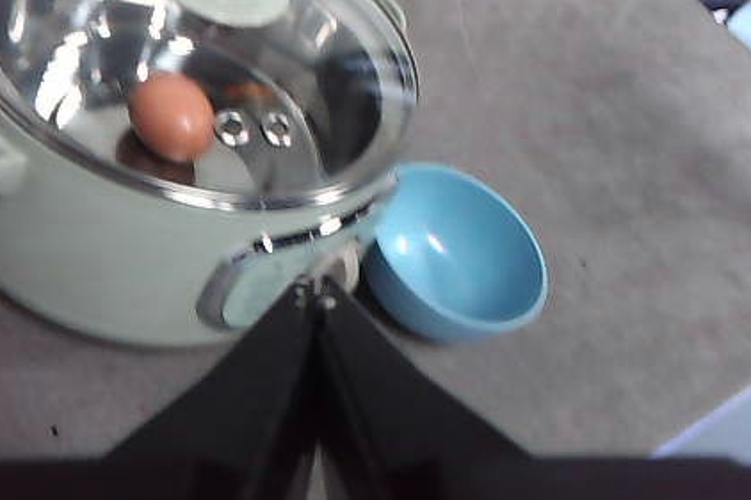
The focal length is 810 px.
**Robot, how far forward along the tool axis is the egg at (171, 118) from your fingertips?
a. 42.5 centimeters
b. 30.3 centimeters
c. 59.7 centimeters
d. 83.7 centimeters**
b

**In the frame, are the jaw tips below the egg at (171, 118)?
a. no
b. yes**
b

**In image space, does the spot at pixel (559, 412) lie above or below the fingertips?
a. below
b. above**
a

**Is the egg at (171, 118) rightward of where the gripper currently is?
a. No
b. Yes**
a

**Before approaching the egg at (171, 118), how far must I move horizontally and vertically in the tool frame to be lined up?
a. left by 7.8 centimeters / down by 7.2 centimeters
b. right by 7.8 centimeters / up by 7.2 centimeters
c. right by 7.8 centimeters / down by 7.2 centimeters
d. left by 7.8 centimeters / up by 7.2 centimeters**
a

